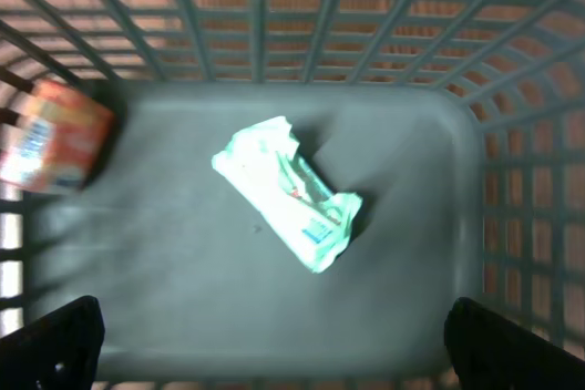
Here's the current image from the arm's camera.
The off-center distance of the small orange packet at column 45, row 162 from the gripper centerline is 6 in left.
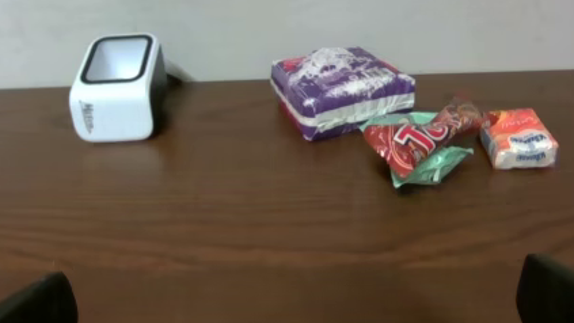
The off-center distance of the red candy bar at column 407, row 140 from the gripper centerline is 4 in right.
